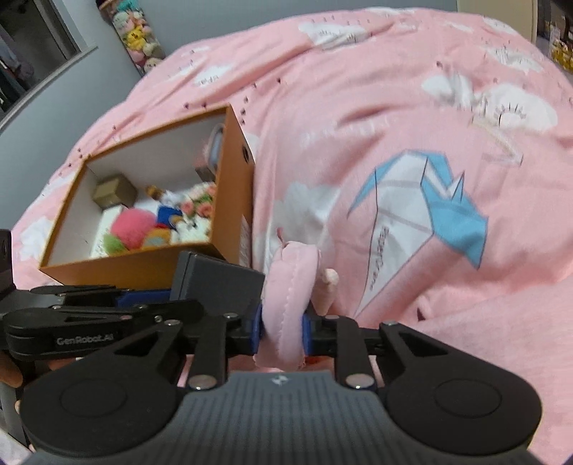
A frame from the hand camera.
Prompt: Give me the range from the camera to pixel (235, 213). Answer in a sentence.
Response: Seen from the camera, pixel (235, 213) lies at a depth of 28.6 cm.

Prompt: camera to pixel (123, 324) longer than camera to pixel (416, 340)?
Response: Yep

Prompt: Depth comparison between pixel (85, 274) and pixel (140, 139): which is farther? Answer in a sentence.
Response: Between pixel (85, 274) and pixel (140, 139), the greater distance from the camera belongs to pixel (140, 139).

